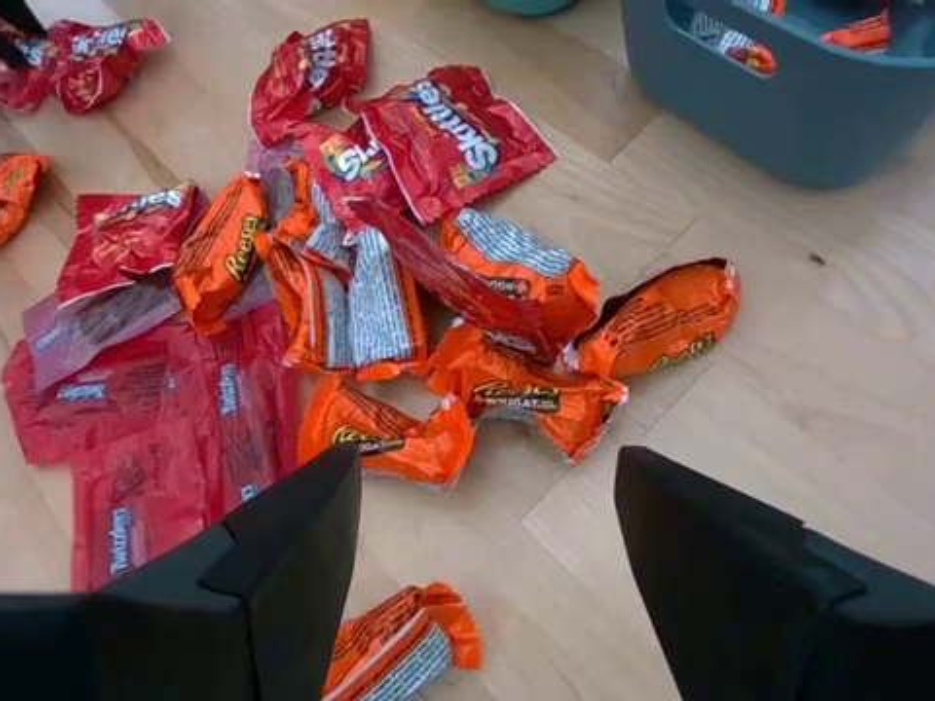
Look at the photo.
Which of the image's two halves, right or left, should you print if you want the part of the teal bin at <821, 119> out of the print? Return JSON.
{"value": "left"}
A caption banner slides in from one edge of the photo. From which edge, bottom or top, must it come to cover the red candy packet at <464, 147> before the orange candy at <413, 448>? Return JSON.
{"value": "top"}
